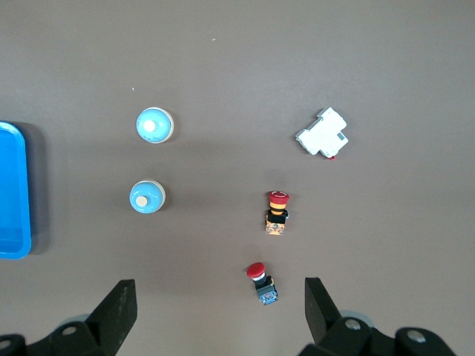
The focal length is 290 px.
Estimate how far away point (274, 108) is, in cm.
51.6
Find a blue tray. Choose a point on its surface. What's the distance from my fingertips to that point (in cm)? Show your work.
Where the fingertips would meet: at (220, 283), depth ≈ 16.4 cm
Blue tray: at (15, 231), depth ≈ 56.9 cm
Forward = object depth - fingertip depth = 56.9 - 16.4 = 40.5 cm
Right of the fingertips ≈ -43.6 cm
Down from the fingertips ≈ 4.6 cm
Straight-line distance = sqrt(forward^2 + right^2 + down^2) = sqrt(40.5^2 + (-43.6)^2 + 4.6^2) = 59.7 cm
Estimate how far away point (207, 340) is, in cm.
61.8
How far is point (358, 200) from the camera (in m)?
0.548
